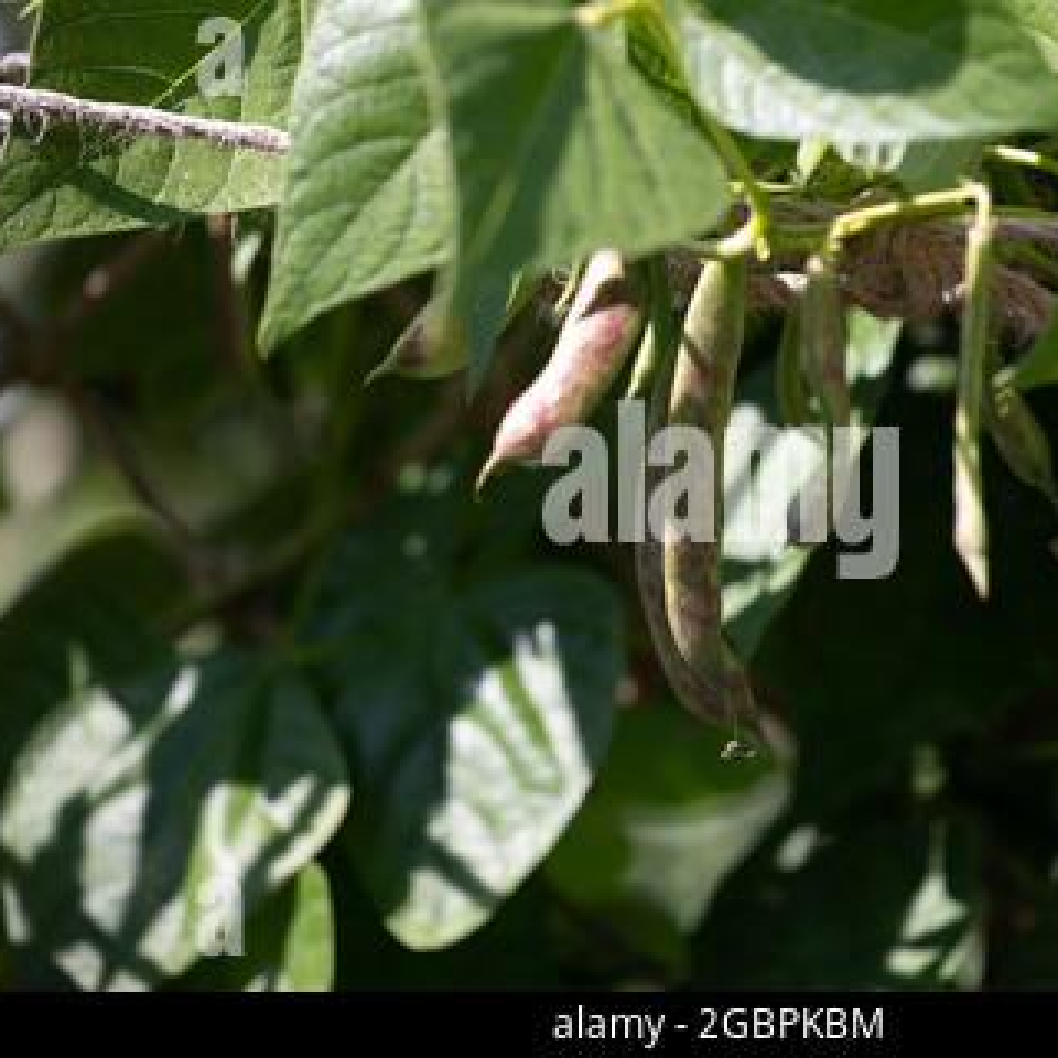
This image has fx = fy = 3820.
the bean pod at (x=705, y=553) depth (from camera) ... 969 millimeters
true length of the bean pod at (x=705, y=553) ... 115 millimeters
